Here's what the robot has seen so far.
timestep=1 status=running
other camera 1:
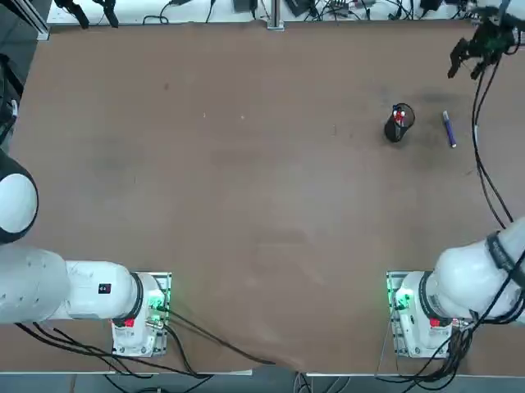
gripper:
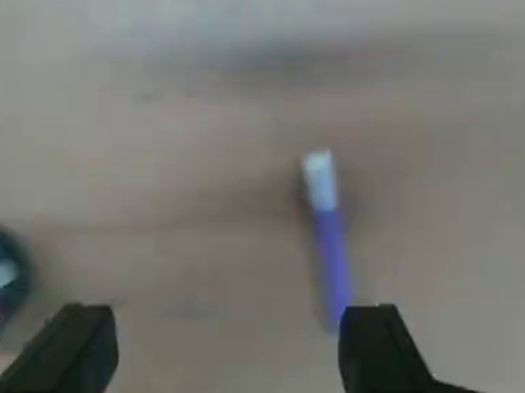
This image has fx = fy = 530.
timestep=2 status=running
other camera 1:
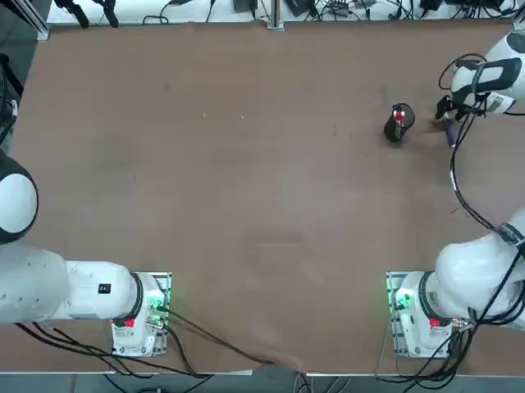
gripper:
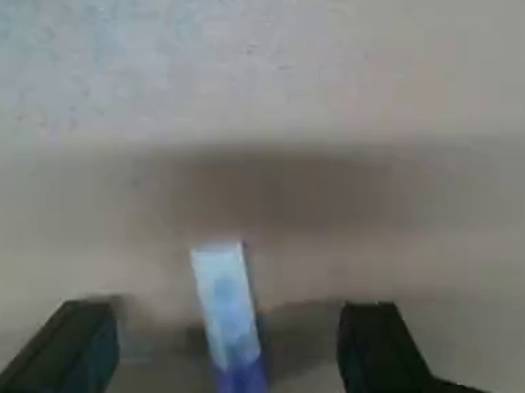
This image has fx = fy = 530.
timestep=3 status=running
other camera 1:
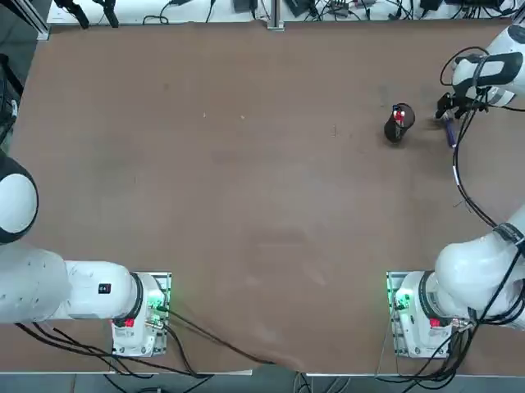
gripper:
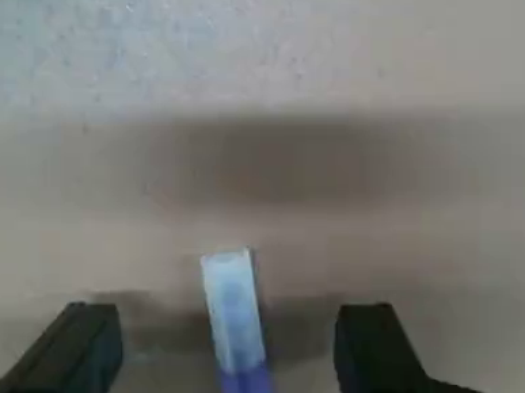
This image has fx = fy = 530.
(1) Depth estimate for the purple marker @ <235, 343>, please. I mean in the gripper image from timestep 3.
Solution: 17 cm
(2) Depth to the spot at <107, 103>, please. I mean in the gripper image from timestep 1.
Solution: 32 cm
